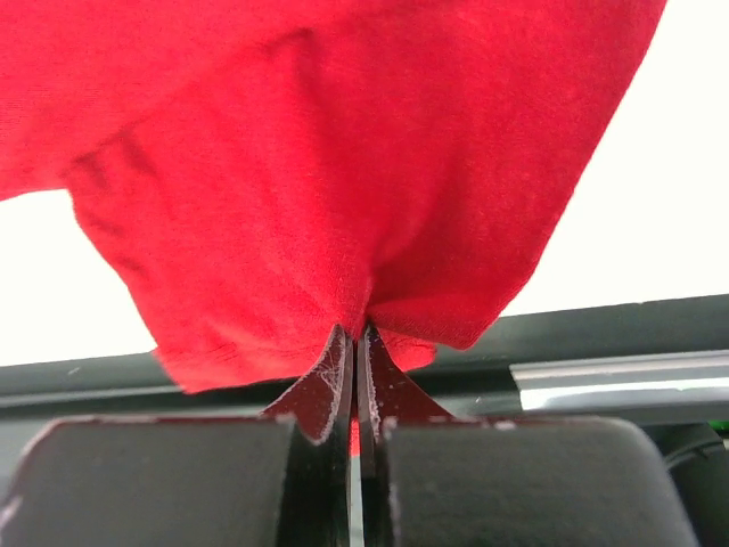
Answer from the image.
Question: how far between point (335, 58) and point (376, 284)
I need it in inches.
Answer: 3.0

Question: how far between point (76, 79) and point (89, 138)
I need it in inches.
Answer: 0.8

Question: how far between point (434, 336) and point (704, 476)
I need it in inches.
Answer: 4.2

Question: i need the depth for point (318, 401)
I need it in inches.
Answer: 3.3

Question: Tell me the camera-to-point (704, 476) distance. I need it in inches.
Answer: 6.2

